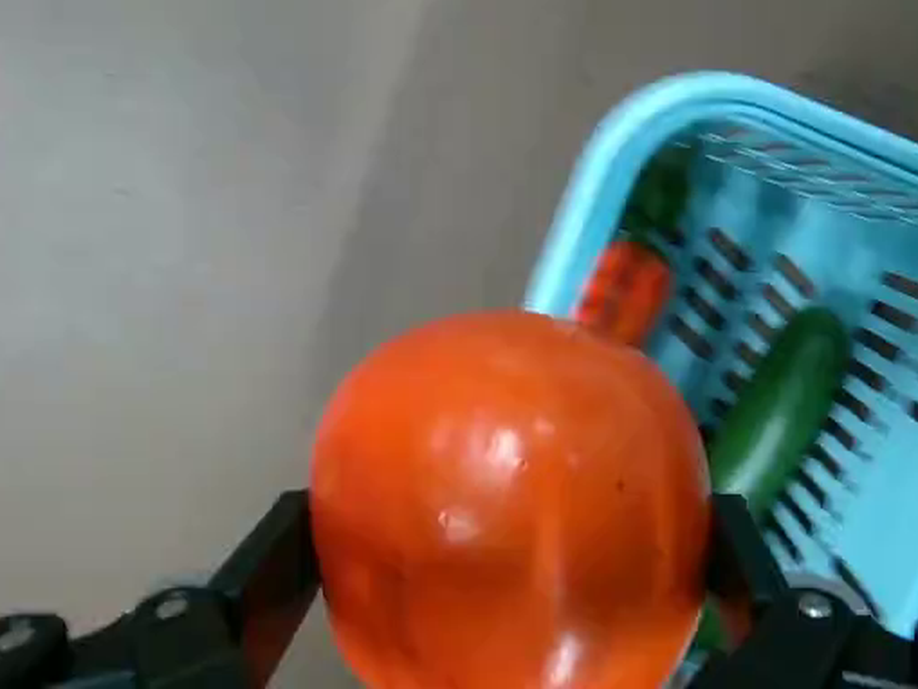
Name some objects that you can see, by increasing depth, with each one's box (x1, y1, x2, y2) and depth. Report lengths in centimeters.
- orange carrot: [575, 238, 671, 346], 35.6 cm
- green cucumber: [619, 144, 694, 236], 36.6 cm
- green cucumber: [709, 307, 849, 521], 37.1 cm

